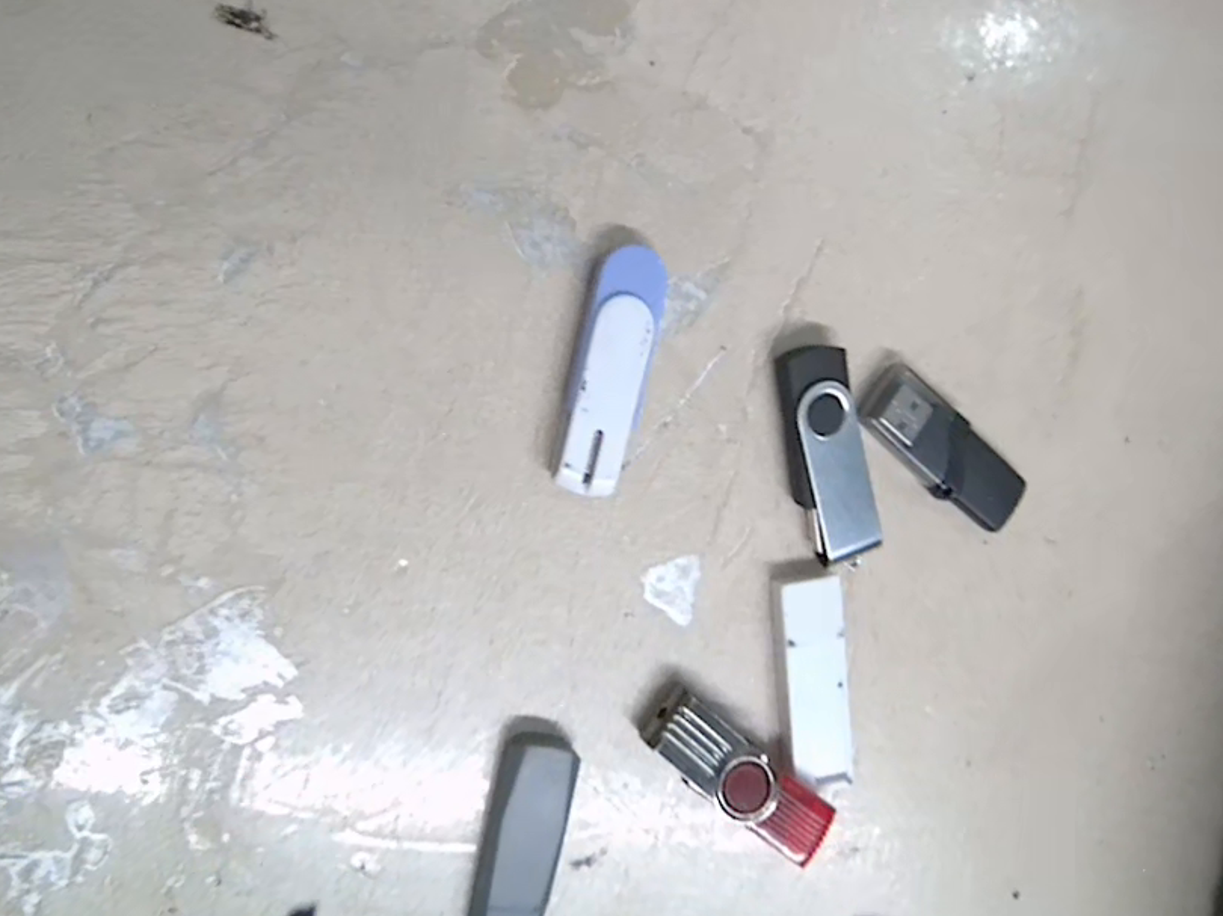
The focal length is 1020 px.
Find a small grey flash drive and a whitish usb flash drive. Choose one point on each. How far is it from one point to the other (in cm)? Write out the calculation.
Small grey flash drive: at (527, 815), depth ≈ 25.4 cm
Whitish usb flash drive: at (628, 281), depth ≈ 25.4 cm
Difference across the image ≈ 12.8 cm
Depth difference = 25.4 - 25.4 = 0.0 cm
Total distance = √(difference across the image² + depth difference²) = √(12.8² + 0.0²) = 12.8 cm
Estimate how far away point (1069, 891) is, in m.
0.306
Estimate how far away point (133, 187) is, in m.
0.230
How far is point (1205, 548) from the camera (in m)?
0.311
